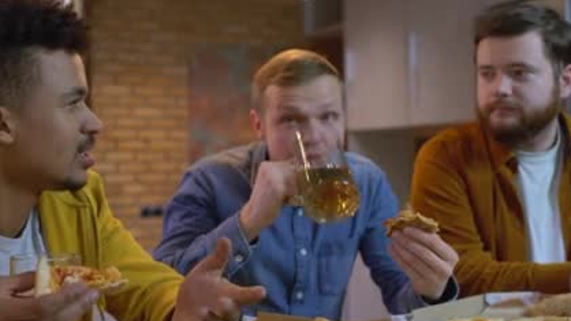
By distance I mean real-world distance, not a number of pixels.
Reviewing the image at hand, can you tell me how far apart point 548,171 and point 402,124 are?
8.34ft

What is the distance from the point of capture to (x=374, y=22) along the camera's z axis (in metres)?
5.06

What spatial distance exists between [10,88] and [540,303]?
3.67 feet

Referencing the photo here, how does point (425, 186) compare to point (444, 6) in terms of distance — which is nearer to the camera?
point (425, 186)

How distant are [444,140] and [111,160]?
3.56m

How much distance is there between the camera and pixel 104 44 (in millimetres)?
5547

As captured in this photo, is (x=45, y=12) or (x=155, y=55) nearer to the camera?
(x=45, y=12)

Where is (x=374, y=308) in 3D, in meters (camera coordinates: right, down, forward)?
(0.53, 0.87, 4.91)

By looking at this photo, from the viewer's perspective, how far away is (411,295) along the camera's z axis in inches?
71.2

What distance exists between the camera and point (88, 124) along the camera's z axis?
1606 mm

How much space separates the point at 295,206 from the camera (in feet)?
7.30

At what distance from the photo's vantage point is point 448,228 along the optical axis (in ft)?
7.13

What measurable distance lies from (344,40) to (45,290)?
442 centimetres

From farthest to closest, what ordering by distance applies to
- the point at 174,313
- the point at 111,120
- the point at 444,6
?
the point at 111,120, the point at 444,6, the point at 174,313

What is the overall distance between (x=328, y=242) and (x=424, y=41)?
8.63 feet

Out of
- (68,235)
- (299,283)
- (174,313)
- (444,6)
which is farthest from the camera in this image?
(444,6)

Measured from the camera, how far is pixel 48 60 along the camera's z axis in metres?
1.65

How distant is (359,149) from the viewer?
5396 millimetres

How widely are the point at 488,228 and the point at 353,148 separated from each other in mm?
3202

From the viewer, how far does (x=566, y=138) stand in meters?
2.36

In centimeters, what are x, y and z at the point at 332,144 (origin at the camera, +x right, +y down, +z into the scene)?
(11, -4, 200)

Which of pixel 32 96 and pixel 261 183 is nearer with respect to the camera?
pixel 32 96

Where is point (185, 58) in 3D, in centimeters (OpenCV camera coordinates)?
(-70, -72, 579)
